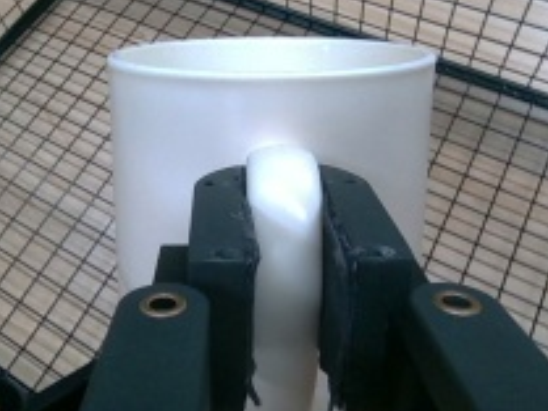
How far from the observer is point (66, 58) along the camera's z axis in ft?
0.918

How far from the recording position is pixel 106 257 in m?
0.227

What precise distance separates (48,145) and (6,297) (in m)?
0.073

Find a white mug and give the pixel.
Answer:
(271,108)

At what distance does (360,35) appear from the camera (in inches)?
10.67

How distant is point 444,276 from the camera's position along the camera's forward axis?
0.216 meters

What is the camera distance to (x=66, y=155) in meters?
0.252

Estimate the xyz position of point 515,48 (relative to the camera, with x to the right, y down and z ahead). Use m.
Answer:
(0.099, -0.065, 0.240)

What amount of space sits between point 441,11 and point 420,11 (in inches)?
0.97

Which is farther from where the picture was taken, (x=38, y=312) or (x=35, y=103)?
(x=35, y=103)

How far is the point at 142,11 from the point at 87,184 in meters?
0.105

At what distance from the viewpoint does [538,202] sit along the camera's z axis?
227 mm

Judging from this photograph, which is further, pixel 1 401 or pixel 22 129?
pixel 22 129

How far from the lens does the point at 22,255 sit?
0.755 ft

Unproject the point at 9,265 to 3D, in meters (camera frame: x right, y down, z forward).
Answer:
(-0.109, 0.025, 0.228)

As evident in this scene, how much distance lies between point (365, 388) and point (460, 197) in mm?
166

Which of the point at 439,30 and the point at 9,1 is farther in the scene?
the point at 9,1

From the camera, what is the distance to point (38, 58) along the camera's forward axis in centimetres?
28.1
